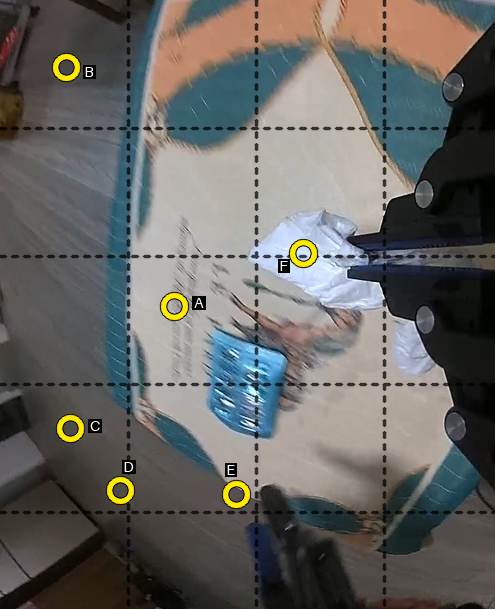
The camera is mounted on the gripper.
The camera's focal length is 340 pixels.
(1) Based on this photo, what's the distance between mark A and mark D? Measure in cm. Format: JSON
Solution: {"estimate_cm": 133.9}
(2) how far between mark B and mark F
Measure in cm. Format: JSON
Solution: {"estimate_cm": 97.7}
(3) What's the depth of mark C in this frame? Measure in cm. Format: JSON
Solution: {"estimate_cm": 131.0}
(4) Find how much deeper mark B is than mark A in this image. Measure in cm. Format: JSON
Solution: {"estimate_cm": 35.5}
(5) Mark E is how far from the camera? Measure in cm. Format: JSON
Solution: {"estimate_cm": 77.5}
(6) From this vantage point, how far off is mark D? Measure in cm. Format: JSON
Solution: {"estimate_cm": 125.2}
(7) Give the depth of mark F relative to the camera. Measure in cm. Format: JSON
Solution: {"estimate_cm": 13.5}
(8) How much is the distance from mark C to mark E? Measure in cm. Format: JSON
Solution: {"estimate_cm": 92.9}
